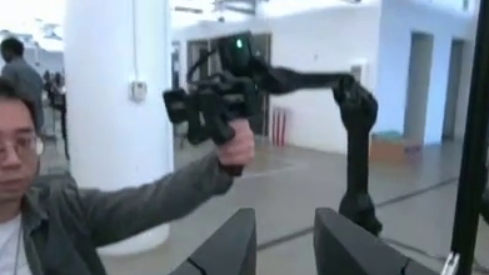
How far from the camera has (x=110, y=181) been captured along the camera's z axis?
8.660 ft

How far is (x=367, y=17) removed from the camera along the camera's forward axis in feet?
17.282

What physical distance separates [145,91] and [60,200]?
192.2cm

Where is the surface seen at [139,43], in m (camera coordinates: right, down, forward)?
(-0.657, -0.589, 2.572)

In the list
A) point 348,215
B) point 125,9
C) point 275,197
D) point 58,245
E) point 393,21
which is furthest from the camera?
point 393,21

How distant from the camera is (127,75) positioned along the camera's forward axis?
2555 mm

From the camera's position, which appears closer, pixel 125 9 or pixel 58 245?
pixel 58 245

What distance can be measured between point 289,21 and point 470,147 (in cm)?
517.0

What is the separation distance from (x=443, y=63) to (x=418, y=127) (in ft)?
3.157

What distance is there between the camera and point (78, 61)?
2570 millimetres

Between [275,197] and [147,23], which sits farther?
[275,197]

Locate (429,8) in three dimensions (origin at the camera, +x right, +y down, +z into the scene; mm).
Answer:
(2494, -1737, 5440)

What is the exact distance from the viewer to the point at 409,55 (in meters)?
5.487

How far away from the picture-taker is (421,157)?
5.546 meters

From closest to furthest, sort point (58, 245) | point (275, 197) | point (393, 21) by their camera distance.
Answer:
point (58, 245) → point (275, 197) → point (393, 21)

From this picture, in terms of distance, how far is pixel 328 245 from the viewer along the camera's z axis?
9.1cm

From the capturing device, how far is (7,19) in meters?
4.777

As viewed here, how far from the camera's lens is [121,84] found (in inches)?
100.48

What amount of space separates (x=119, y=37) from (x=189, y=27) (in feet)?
11.157

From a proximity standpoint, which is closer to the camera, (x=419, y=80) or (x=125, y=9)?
(x=125, y=9)

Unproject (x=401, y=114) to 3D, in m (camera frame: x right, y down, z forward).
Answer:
(2.194, -0.317, 5.594)

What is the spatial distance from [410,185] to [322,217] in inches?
186.61

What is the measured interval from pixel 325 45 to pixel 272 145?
5.419 ft
